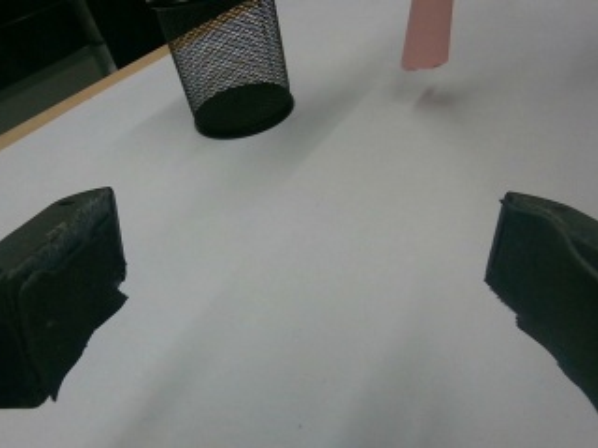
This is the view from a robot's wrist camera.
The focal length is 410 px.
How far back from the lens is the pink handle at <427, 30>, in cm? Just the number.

26.2

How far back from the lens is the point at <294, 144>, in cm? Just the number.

28.6

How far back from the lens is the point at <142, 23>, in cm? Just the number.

173.8

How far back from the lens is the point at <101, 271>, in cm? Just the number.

7.8

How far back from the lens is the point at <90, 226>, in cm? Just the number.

7.6

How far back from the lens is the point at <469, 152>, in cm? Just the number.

24.8

